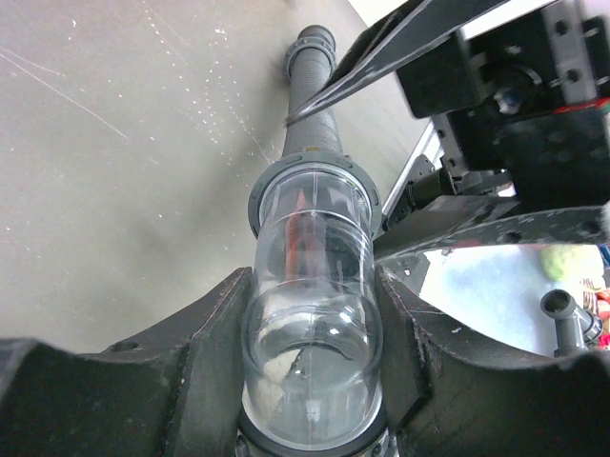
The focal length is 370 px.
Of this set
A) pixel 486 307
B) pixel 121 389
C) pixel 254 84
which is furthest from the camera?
pixel 486 307

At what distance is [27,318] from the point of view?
256 millimetres

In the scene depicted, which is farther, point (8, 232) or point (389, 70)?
point (8, 232)

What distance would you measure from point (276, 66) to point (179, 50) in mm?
136

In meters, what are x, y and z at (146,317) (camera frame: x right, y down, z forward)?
(-0.134, 0.072, 0.303)

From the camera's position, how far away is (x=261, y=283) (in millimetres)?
128

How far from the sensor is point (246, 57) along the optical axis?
0.467 metres

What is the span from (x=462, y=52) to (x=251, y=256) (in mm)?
268

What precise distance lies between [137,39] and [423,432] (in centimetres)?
43.2

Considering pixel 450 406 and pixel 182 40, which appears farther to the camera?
pixel 182 40

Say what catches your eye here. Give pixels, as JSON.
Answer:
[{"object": "clear tube fitting", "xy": [310, 238]}]

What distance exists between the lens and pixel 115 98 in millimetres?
345

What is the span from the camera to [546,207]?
0.581 feet

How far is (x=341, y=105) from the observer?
0.559 metres

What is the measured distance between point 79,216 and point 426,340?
30.3 centimetres

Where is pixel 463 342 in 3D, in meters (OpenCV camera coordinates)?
(0.032, 0.024, 0.078)

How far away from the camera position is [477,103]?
190 millimetres

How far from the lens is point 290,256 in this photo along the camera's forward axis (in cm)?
13.1
